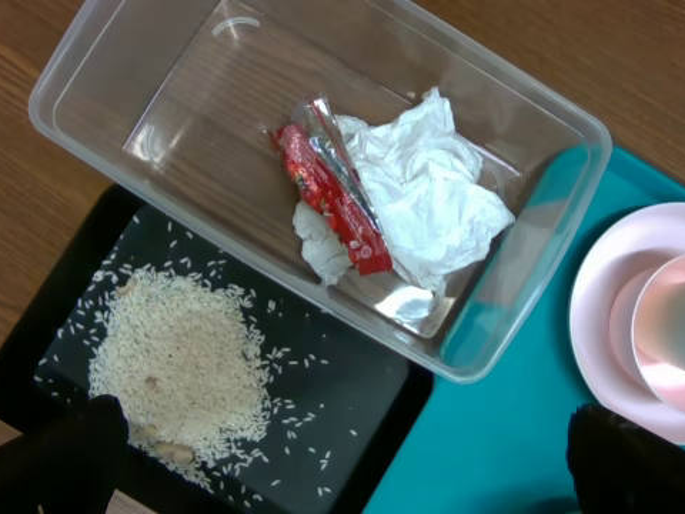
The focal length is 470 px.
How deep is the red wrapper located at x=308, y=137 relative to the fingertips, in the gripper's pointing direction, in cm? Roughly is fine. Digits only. 26
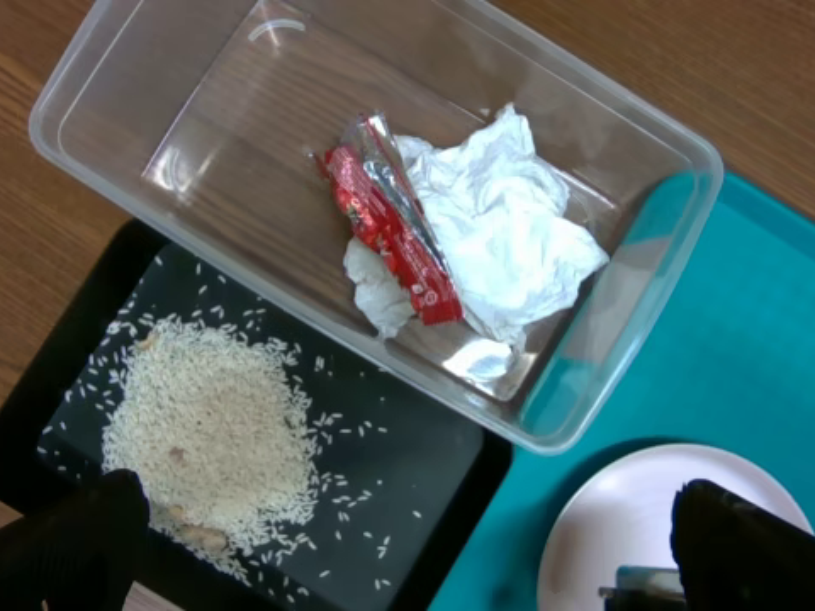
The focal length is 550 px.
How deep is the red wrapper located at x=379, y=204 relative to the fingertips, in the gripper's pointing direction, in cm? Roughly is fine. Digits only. 25
